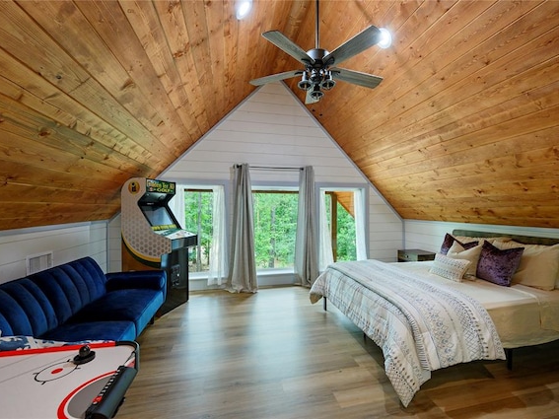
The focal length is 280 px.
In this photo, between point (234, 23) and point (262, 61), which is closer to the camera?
point (234, 23)

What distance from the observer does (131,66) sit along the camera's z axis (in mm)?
1877

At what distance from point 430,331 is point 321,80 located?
203 centimetres

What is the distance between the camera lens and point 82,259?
314 cm

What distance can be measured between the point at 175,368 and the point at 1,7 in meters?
2.54

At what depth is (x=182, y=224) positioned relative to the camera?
4.71 meters

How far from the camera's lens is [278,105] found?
487 cm

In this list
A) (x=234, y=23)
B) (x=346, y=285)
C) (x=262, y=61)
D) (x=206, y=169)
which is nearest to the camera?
(x=234, y=23)

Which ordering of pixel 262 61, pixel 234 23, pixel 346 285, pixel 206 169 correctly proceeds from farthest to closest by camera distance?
pixel 206 169 → pixel 262 61 → pixel 346 285 → pixel 234 23

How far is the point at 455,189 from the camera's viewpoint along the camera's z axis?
11.7 feet

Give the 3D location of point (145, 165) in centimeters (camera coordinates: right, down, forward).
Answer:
(-173, -57, 373)

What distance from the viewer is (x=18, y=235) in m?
2.60

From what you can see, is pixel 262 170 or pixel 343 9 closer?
pixel 343 9

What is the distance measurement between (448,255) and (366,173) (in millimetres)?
2179

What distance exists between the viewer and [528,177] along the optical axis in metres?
2.64

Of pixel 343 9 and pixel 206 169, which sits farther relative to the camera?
pixel 206 169

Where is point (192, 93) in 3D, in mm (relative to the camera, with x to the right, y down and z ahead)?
(-895, -1206, 2972)

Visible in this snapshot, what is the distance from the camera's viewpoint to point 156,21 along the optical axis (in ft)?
5.68

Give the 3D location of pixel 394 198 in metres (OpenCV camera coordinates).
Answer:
(2.09, -0.19, 5.03)

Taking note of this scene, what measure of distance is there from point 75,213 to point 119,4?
2.58 m

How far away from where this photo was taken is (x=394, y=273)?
3.16 m

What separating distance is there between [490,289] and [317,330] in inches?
70.5

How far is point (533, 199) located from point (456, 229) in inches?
57.0
